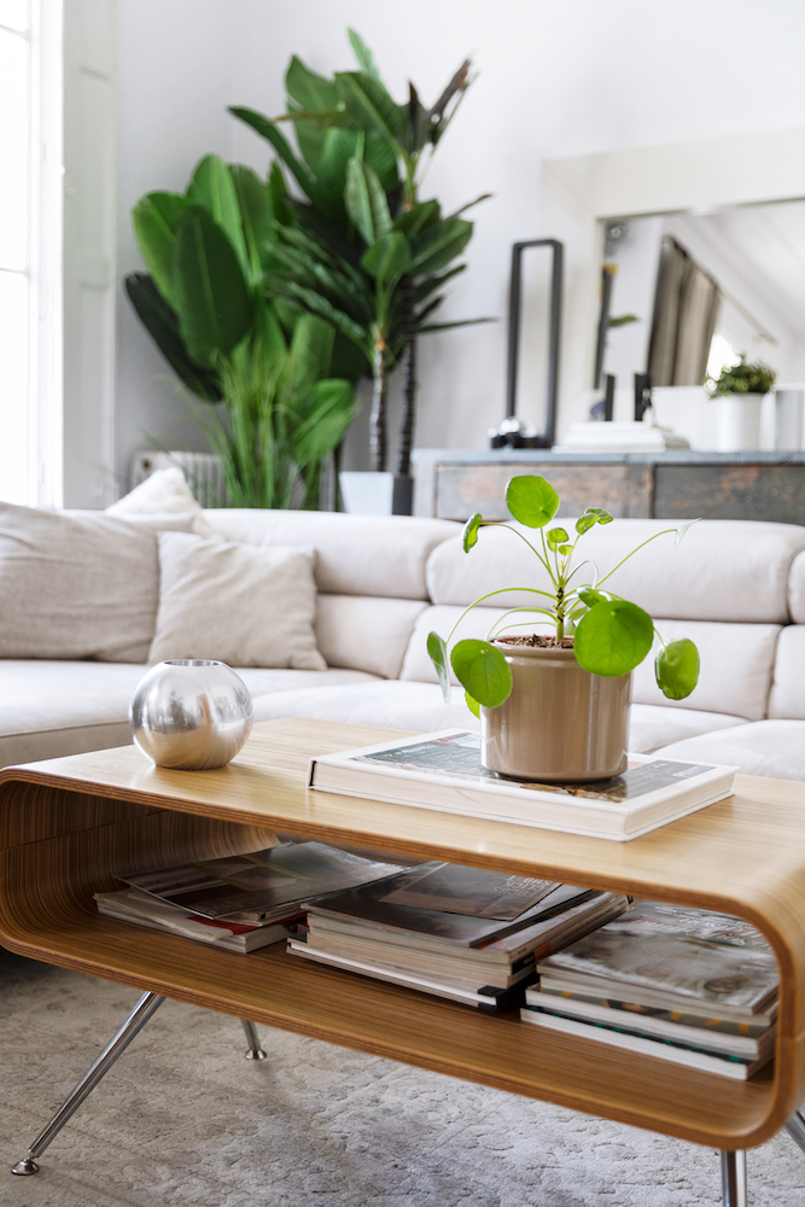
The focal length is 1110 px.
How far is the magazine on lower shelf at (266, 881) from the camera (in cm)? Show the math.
Endpoints: (124, 880), (408, 869)
True span ≈ 32.1 cm
Span in the image = √((408 - 124)² + (880 - 869)²) = 284 px
Distance from the camera = focal length × true span / span in the image = 1110 × 32.1 / 284 = 125.5 cm
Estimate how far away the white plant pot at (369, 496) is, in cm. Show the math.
Endpoints: (341, 492), (393, 492)
True span ≈ 18.4 cm
Span in the image = 393 - 341 = 52 px
Distance from the camera = focal length × true span / span in the image = 1110 × 18.4 / 52 = 392.8 cm
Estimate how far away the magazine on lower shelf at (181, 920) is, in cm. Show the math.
Endpoints: (95, 900), (286, 937)
True span ≈ 20.6 cm
Span in the image = √((286 - 95)² + (937 - 900)²) = 195 px
Distance from the camera = focal length × true span / span in the image = 1110 × 20.6 / 195 = 117.3 cm
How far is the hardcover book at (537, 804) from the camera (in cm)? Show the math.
Endpoints: (321, 756), (710, 804)
True span ≈ 36.4 cm
Span in the image = √((710 - 321)² + (804 - 756)²) = 392 px
Distance from the camera = focal length × true span / span in the image = 1110 × 36.4 / 392 = 103.1 cm
